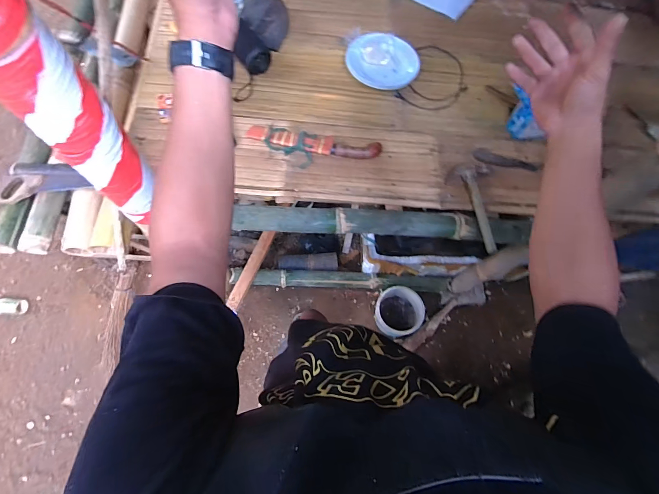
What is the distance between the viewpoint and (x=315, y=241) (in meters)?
1.522

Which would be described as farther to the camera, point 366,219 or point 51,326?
point 51,326

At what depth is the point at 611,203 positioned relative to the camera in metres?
0.782

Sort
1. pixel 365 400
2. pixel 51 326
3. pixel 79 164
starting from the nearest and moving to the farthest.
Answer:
pixel 365 400 → pixel 79 164 → pixel 51 326

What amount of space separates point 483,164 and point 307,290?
0.928m

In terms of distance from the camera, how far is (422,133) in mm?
994

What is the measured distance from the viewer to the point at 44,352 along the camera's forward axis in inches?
57.16

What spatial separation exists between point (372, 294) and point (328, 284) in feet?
0.777

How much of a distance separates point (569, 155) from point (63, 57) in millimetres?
696

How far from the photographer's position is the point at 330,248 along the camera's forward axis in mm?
1494

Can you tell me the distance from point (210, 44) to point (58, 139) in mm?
378

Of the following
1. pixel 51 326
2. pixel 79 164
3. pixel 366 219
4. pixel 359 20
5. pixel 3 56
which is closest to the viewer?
pixel 3 56

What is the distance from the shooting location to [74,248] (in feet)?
3.212

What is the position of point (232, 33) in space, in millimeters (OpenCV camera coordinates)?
(-105, -232, 351)

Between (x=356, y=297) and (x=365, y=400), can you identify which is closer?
(x=365, y=400)

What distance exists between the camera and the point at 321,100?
1009 mm

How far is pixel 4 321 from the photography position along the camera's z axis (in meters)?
1.510

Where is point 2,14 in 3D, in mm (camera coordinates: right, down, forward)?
(-383, -272, 381)

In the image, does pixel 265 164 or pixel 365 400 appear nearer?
pixel 365 400

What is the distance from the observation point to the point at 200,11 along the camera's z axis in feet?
1.052

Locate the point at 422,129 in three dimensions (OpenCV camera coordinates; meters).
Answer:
(0.286, -0.361, 0.998)

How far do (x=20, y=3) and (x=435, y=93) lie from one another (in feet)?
3.340

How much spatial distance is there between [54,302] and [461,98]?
1938 millimetres
